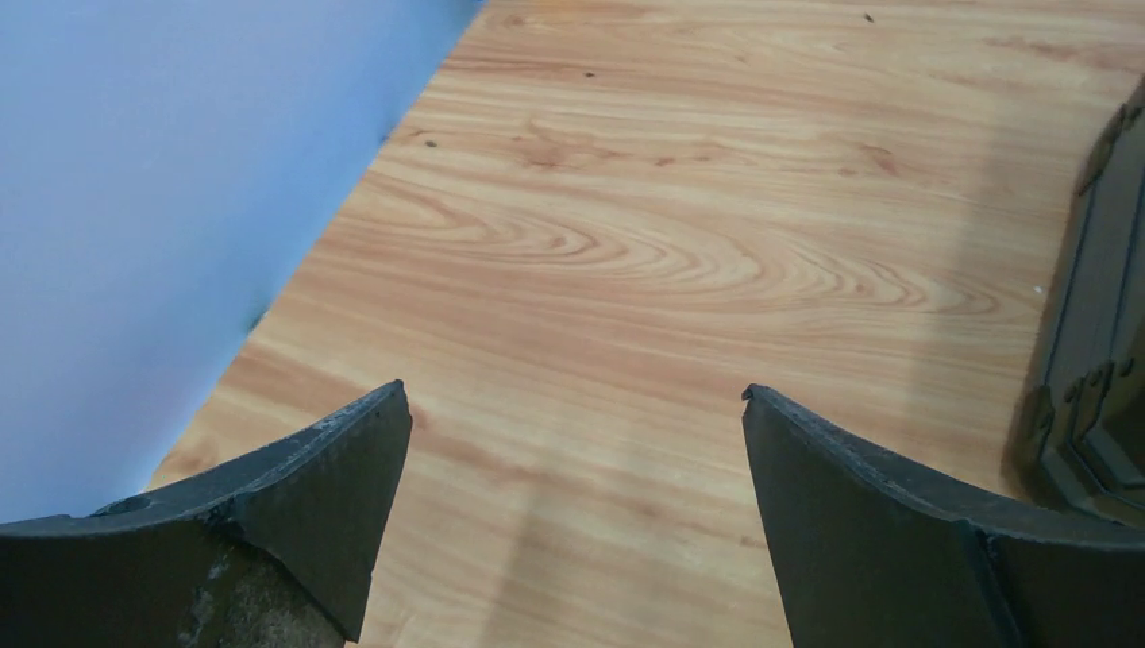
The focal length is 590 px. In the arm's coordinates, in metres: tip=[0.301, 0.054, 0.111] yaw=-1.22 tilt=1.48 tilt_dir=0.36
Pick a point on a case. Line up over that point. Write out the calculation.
Case: pixel (1091, 324)
Spot straight below the gripper: (617, 512)
Offset right in the image ≈ 0.169 m
Offset up in the image ≈ 0.043 m
Image right, in the arm's axes = (cos(yaw), sin(yaw)) = (cos(-1.22), sin(-1.22)) = (0.344, -0.939)
Image up, in the arm's axes = (-sin(yaw), cos(yaw)) = (0.939, 0.344)
Move = offset right × image right + offset up × image up = 0.169 × (0.344, -0.939) + 0.043 × (0.939, 0.344) = (0.099, -0.144) m
Goal = tip + move = (0.301, 0.054) + (0.099, -0.144) = (0.400, -0.090) m
Length of the move = √(0.099² + (-0.144)²) = 0.175 m
Lined up already (within 0.02 m)? 0.175 ≥ 0.02, so no
